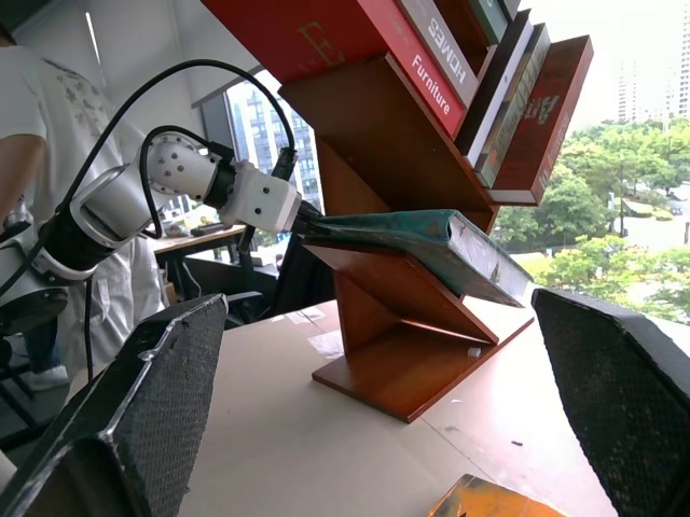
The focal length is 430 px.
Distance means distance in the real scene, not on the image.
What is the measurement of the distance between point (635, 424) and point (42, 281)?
0.450 m

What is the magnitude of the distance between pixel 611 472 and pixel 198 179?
0.377 metres

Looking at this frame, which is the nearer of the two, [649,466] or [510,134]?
[649,466]

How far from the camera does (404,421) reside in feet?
1.429

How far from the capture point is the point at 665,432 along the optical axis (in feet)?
0.201

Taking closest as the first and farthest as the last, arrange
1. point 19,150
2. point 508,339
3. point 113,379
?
1. point 113,379
2. point 508,339
3. point 19,150

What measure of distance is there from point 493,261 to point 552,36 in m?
0.309

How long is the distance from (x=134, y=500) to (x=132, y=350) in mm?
22

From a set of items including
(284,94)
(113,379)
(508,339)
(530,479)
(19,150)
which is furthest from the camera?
(19,150)

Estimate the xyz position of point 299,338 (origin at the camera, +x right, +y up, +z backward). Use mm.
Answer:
(-66, -132, -704)

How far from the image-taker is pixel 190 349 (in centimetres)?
8.0

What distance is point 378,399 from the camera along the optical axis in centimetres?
46.7

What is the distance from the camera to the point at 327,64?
0.374m

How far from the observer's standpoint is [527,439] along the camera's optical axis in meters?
0.379

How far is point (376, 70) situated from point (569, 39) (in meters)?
0.271

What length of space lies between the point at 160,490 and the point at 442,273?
34.5 cm

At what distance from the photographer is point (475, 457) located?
0.371 m

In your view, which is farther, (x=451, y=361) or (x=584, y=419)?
(x=451, y=361)

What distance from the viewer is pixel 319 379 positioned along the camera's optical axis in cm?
54.5

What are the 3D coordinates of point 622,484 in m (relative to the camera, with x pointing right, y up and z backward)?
(0.048, -0.038, -0.070)

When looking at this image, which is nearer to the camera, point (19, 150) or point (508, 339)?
point (508, 339)

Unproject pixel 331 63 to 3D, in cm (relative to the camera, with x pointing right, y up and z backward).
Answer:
(-0.7, 17.2, -36.9)

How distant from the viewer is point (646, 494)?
66 mm
